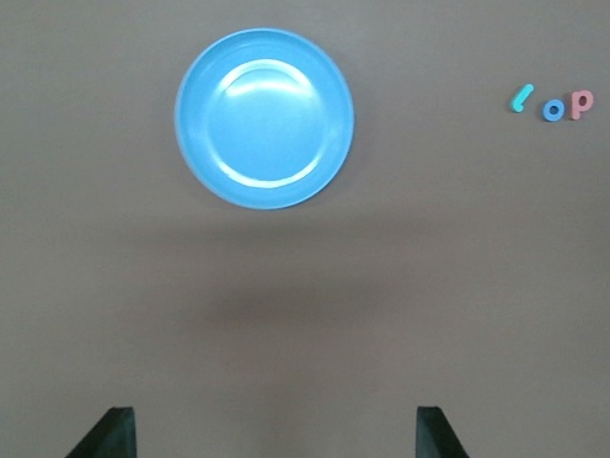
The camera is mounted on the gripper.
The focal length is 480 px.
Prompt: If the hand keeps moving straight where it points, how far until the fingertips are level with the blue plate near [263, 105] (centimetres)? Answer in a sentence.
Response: Looking down the gripper's axis, the fingertips are behind the blue plate near [263, 105] by 39.7 centimetres.

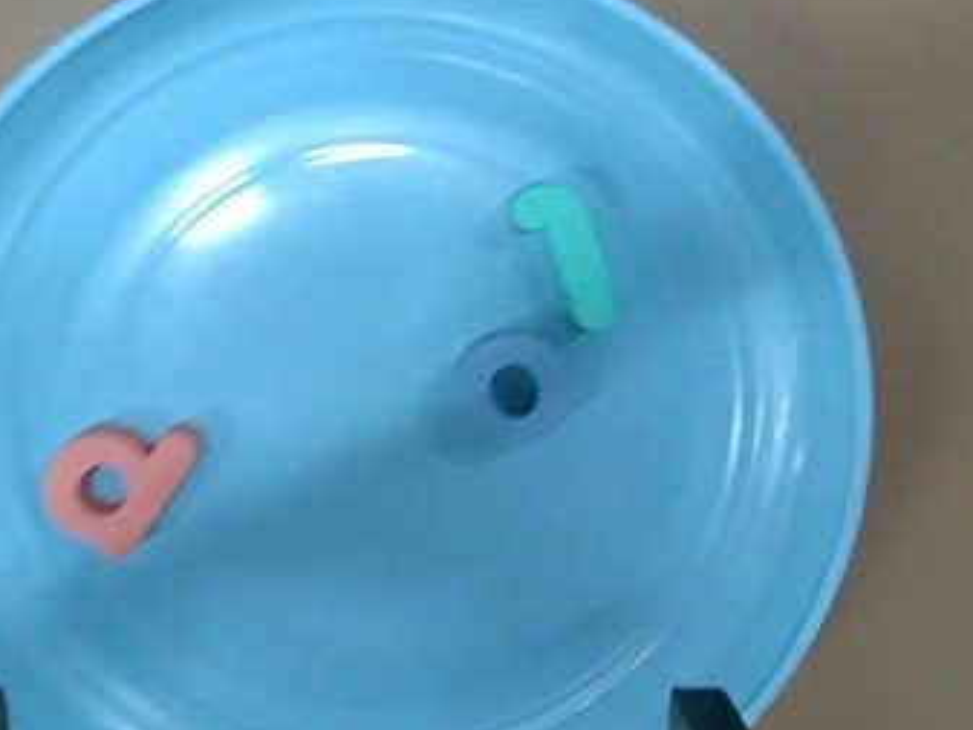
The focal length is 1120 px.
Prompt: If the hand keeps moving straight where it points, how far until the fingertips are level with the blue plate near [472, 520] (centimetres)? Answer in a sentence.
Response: Looking down the gripper's axis, the fingertips are behind the blue plate near [472, 520] by 7.9 centimetres.

